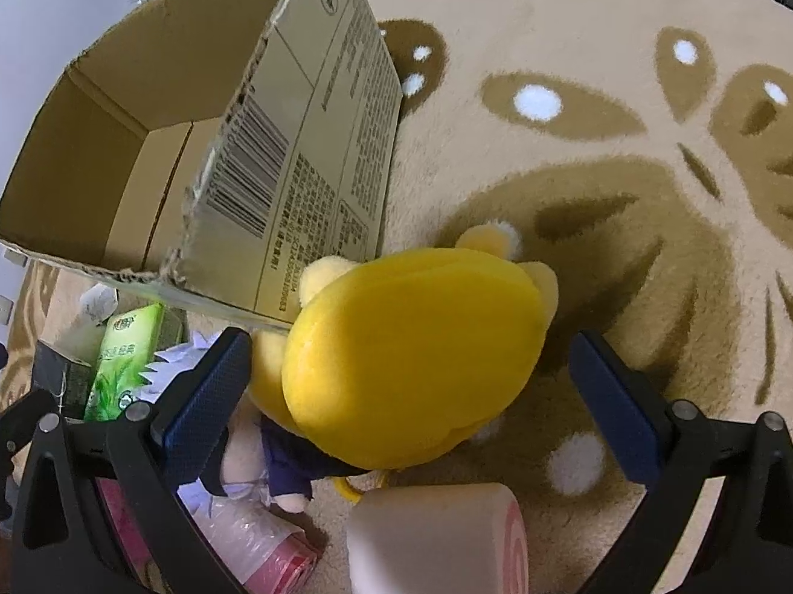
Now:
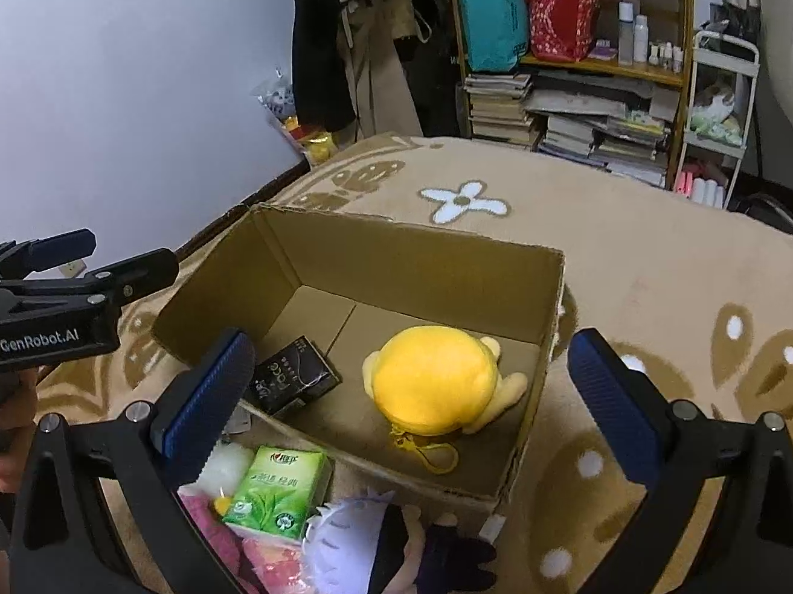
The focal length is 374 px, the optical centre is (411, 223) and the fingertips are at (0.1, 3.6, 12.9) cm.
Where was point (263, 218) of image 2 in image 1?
[77, 72]
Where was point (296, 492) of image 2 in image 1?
[134, 359]
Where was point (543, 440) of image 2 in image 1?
[413, 223]
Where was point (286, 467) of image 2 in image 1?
[126, 332]
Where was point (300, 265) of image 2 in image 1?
[132, 110]
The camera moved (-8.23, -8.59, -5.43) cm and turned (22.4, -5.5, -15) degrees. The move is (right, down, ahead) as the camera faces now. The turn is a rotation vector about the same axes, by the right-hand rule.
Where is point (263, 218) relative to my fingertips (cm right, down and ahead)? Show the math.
Match in image 1: (77, 72)
Lens distortion: too large to triangulate
Depth by eye ~ 30.1 cm
Right of the camera ~ -12.7 cm
Down from the camera ~ -0.5 cm
Offset = (right, down, depth) - fingertips = (-12.7, -0.5, 30.1) - (0.1, 3.6, 12.9) = (-12.8, -4.1, 17.2) cm
Is that point where the fingertips would close? no
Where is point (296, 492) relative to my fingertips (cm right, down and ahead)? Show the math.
Match in image 1: (134, 359)
Lens distortion: too large to triangulate
Depth by eye ~ 18.4 cm
Right of the camera ~ -7.3 cm
Down from the camera ~ 17.1 cm
Offset = (right, down, depth) - fingertips = (-7.3, 17.1, 18.4) - (0.1, 3.6, 12.9) = (-7.4, 13.5, 5.5) cm
Is that point where the fingertips would close? no
